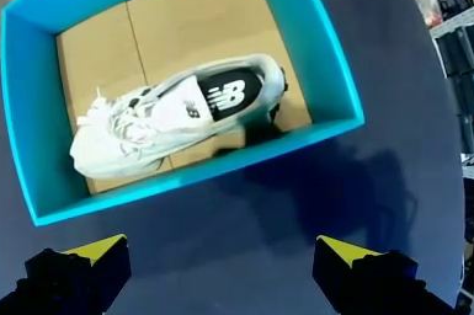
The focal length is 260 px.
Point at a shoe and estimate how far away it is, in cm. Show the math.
Location: (124, 135)
Endpoints: (167, 80), (187, 147)
Apparent span = sqrt((187 - 167)^2 + (147 - 80)^2) = 70 px
Actual span ≈ 7.5 cm
Depth = focal length * actual span / apparent span = 260 * 7.5 / 70 = 27.9 cm
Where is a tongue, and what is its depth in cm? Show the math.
Location: (182, 107)
Endpoints: (169, 89), (186, 129)
Apparent span = sqrt((186 - 169)^2 + (129 - 89)^2) = 43 px
Actual span ≈ 4.6 cm
Depth = focal length * actual span / apparent span = 260 * 4.6 / 43 = 27.8 cm
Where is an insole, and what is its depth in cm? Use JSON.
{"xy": [232, 90], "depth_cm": 31.3}
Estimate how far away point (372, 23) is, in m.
0.35
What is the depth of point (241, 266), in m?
0.37
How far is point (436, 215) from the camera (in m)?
0.36
